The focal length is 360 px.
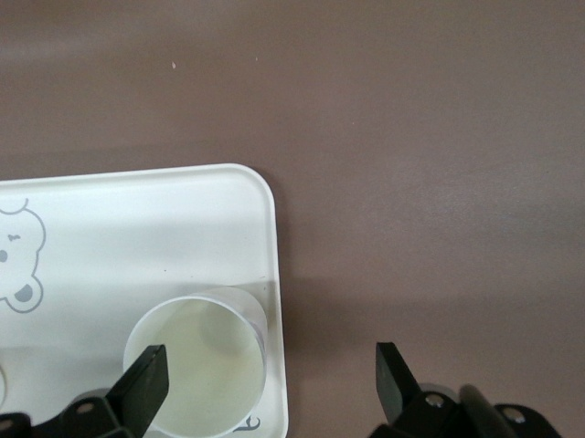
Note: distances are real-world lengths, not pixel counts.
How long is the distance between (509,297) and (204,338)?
0.23 metres

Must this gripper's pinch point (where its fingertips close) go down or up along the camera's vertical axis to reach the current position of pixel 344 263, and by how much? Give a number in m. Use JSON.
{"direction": "up", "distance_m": 0.028}

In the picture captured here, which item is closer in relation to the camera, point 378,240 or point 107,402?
point 107,402

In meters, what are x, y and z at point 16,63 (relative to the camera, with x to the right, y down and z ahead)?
(-0.220, -0.125, 0.278)

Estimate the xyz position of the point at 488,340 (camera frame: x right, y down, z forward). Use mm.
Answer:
(142, 89, 257)

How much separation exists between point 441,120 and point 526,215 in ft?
0.30

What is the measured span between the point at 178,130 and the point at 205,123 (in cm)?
2.1

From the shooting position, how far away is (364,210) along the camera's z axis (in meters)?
0.26

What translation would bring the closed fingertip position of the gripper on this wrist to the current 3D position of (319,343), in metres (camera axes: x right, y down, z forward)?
(0.029, 0.033, 0.101)

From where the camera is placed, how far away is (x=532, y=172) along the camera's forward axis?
255mm

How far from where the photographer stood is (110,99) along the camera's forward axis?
27.4cm

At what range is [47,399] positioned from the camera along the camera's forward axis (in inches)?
10.82

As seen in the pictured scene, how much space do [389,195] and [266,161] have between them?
96mm

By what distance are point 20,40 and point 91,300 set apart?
0.21 metres

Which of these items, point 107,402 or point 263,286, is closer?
point 107,402

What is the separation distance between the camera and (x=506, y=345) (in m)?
0.26

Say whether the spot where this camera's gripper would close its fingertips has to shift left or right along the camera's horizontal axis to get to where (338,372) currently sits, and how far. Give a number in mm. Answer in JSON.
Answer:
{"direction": "right", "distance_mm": 44}

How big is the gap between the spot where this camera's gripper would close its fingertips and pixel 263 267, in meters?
0.10

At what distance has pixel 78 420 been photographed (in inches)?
3.85

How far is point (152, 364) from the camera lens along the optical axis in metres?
0.13

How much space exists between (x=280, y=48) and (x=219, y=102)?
0.200ft

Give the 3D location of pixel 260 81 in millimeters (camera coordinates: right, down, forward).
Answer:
(-26, -105, 267)

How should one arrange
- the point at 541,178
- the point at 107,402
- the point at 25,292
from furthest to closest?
the point at 25,292 → the point at 541,178 → the point at 107,402

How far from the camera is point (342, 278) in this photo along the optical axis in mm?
264

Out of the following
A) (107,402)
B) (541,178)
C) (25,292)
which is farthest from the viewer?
(25,292)

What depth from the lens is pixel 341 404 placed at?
0.866 ft

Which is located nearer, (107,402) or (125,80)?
(107,402)
